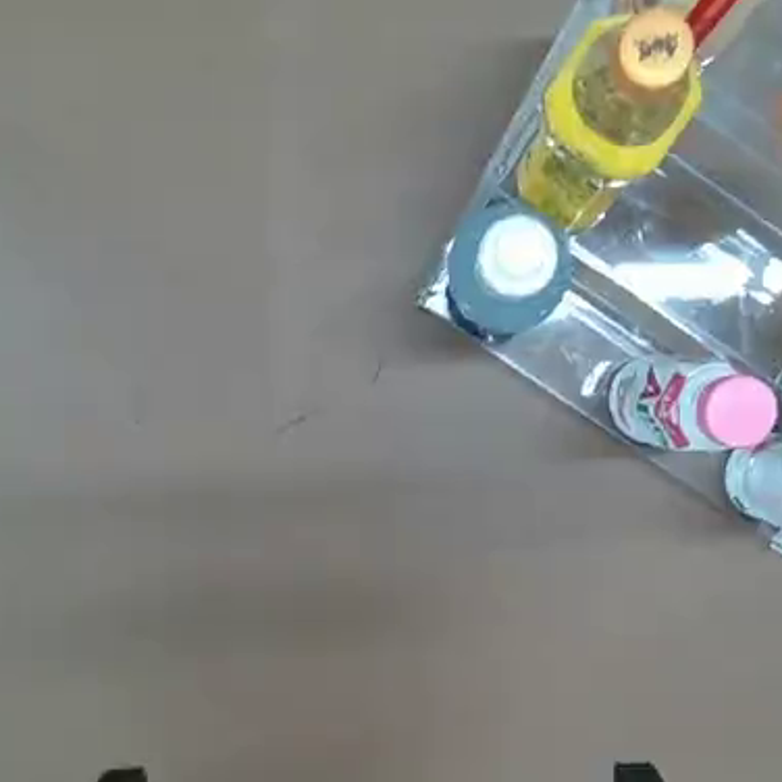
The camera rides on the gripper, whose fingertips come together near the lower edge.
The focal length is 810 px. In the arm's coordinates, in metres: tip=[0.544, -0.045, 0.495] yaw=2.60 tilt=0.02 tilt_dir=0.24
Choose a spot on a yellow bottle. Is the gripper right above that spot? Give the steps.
Yellow bottle: at (622, 96)
Spot straight below the gripper: (435, 477)
Error right in the picture ≈ 0.082 m
Error up in the picture ≈ 0.188 m
Picture right, in the arm's axes = (cos(yaw), sin(yaw)) = (cos(2.60), sin(2.60)) = (-0.857, 0.516)
Picture up, in the arm's axes = (-sin(yaw), cos(yaw)) = (-0.516, -0.857)
Move = error right · picture right + error up · picture up = 0.082 · (-0.857, 0.516) + 0.188 · (-0.516, -0.857) = (-0.167, -0.119) m
Goal = tip + move = (0.544, -0.045) + (-0.167, -0.119) = (0.377, -0.164) m
Length of the move = √((-0.167)² + (-0.119)²) = 0.205 m
Lined up (within 0.02 m)? 0.205 ≥ 0.02, so no
